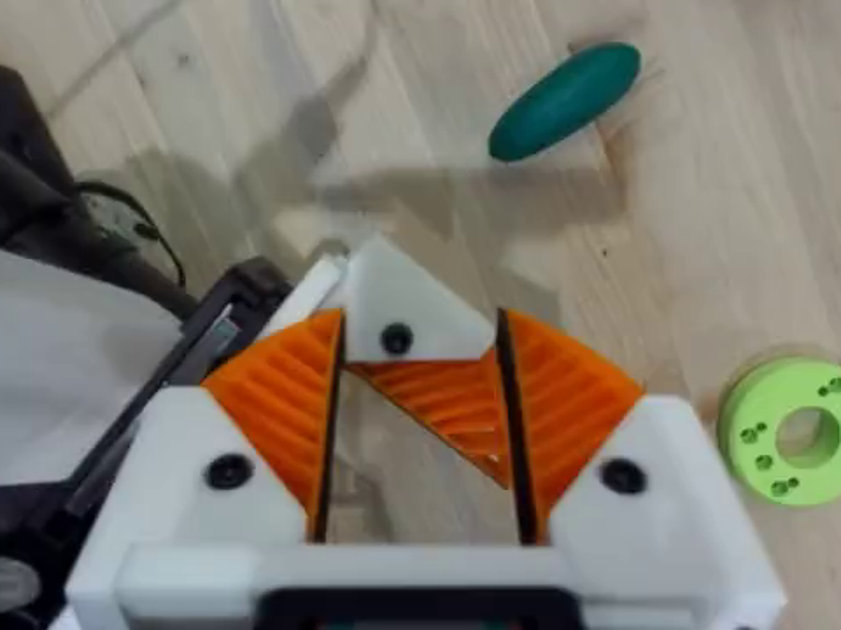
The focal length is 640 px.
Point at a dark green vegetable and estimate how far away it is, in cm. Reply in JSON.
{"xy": [587, 84], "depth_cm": 33.1}
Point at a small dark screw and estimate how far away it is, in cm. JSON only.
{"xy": [228, 471], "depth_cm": 12.1}
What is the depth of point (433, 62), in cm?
36.0
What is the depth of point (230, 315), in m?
0.191
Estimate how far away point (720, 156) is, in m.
0.367
